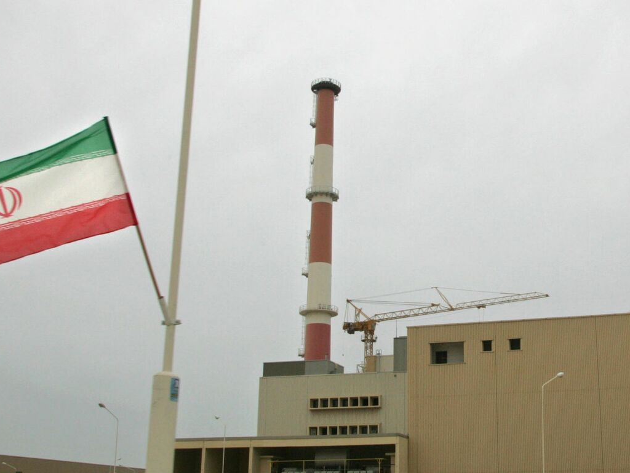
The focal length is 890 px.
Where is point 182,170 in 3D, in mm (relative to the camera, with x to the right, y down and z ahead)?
(-2012, -1004, 14036)

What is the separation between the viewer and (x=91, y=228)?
13.9 m

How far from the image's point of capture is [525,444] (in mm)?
52803

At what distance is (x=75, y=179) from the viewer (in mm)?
14030

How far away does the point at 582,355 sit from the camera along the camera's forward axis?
5303 centimetres

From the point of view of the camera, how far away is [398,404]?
213 feet

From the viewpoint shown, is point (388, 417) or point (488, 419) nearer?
point (488, 419)

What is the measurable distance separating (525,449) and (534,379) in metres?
4.30

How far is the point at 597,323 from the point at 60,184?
44.9m

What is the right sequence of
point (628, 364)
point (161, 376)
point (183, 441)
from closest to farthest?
point (161, 376)
point (628, 364)
point (183, 441)

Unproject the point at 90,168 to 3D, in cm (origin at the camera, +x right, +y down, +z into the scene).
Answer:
(-337, -103, 1404)

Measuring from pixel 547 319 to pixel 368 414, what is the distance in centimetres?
1753

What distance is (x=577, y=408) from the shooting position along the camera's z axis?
5206 cm

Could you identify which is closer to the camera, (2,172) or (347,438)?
(2,172)

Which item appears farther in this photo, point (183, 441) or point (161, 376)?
point (183, 441)

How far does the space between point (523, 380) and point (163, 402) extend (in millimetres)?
44279

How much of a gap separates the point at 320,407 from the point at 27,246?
2168 inches

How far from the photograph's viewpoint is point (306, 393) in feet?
224

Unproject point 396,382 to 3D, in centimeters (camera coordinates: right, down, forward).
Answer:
(601, 1076, 6561)

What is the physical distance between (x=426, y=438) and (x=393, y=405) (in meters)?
9.44

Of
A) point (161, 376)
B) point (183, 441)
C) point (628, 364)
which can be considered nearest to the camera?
point (161, 376)

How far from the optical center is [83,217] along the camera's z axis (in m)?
13.9

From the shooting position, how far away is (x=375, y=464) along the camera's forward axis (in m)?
57.3
